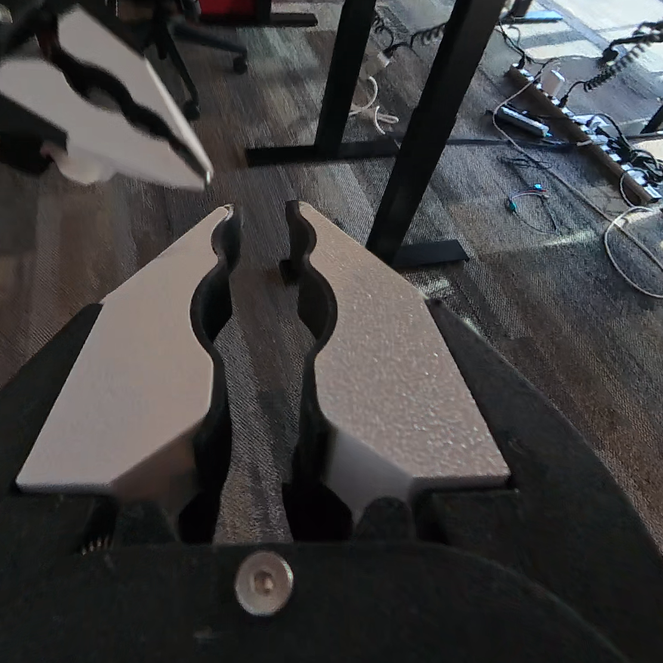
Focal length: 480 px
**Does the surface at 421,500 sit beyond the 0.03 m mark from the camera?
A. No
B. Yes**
B. Yes

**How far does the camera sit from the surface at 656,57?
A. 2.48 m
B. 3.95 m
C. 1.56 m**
A. 2.48 m

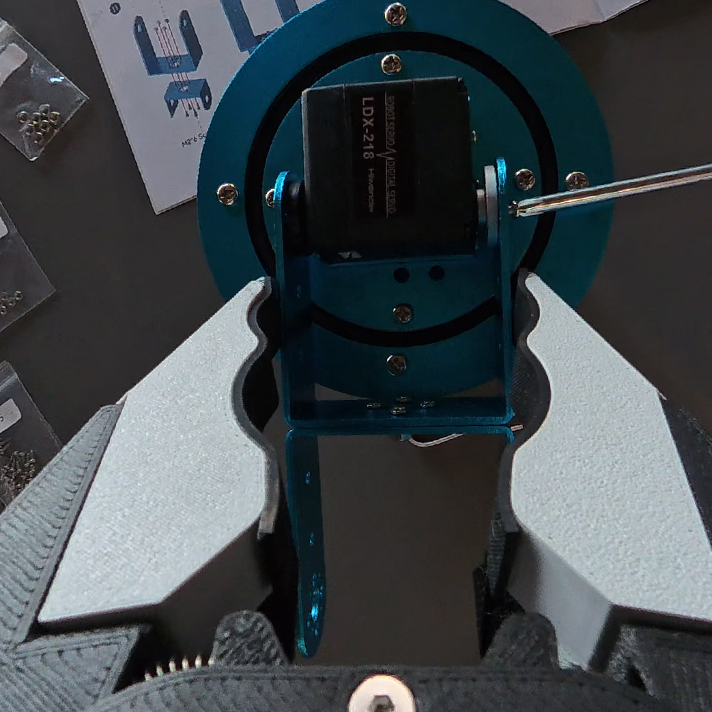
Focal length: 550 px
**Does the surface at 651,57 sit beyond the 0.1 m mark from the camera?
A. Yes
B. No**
A. Yes

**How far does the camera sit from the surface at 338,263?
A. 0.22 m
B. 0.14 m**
B. 0.14 m

